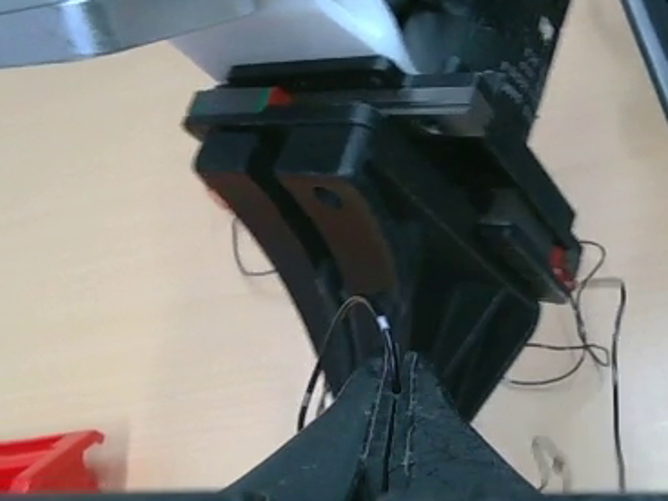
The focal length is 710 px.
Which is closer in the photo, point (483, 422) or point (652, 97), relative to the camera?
point (483, 422)

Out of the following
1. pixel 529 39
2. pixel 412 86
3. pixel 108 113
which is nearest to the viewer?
pixel 412 86

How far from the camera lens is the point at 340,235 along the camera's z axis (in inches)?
6.59

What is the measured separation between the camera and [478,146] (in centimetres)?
16.8

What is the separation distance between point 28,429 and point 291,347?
165mm

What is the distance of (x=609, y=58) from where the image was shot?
19.30 inches

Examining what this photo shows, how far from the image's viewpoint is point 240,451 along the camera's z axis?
40.3 centimetres

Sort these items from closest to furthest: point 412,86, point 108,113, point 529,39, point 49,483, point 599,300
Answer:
point 412,86, point 529,39, point 49,483, point 599,300, point 108,113

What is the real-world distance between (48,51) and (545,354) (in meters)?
0.319

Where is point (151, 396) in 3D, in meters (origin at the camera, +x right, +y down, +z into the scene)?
(-0.107, 0.088, 0.437)

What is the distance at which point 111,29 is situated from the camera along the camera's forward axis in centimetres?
12.6

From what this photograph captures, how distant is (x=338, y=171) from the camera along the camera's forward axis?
150 mm

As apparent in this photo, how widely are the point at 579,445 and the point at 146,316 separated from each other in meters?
0.278

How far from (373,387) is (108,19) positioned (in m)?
0.075

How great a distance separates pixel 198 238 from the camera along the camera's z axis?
19.42 inches

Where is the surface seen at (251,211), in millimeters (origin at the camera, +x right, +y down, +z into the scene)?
(-20, -9, 180)

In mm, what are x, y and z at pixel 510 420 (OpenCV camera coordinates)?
(96, 92, 372)

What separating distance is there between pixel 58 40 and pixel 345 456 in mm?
87

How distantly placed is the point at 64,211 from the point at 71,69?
14.9cm

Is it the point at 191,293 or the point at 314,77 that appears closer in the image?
the point at 314,77

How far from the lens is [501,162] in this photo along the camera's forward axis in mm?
172

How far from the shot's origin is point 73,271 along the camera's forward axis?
1.654ft

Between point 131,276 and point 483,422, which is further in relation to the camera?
point 131,276
